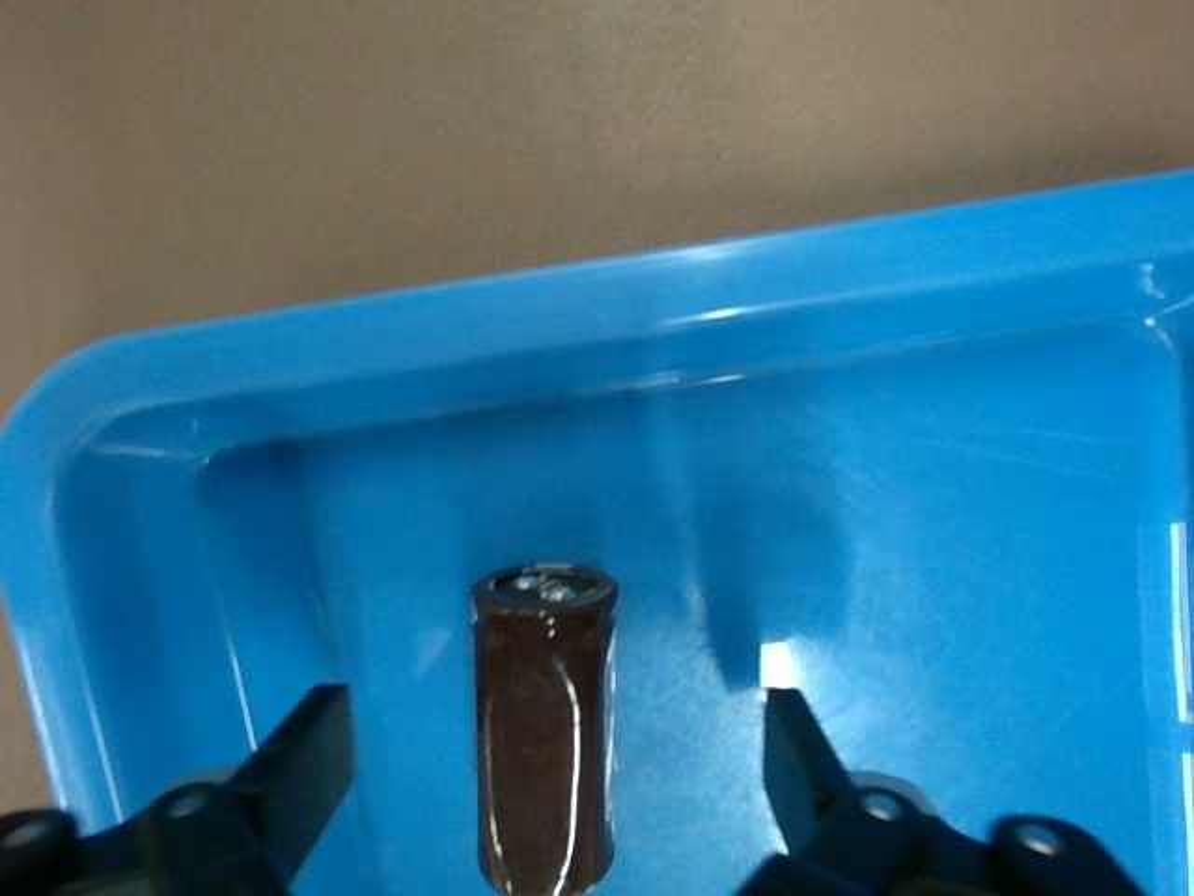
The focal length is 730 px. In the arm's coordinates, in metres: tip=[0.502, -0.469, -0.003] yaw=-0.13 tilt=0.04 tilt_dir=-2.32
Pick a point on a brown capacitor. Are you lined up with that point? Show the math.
Brown capacitor: pixel (547, 721)
Where the gripper would land: (557, 729)
Offset right in the image ~ 0.000 m
Offset up in the image ~ 0.014 m
Image right, in the arm's axes = (cos(yaw), sin(yaw)) = (cos(-0.13), sin(-0.13)) = (0.992, -0.130)
Image up, in the arm's axes = (-sin(yaw), cos(yaw)) = (0.130, 0.992)
Move = offset right * image right + offset up * image up = 0.000 * (0.992, -0.130) + 0.014 * (0.130, 0.992) = (0.002, 0.014) m
Target = tip + move = (0.502, -0.469) + (0.002, 0.014) = (0.504, -0.455) m
Distance to move = sqrt(0.002**2 + 0.014**2) = 0.014 m
Lined up (within 0.02 m)? 0.014 < 0.02, so yes
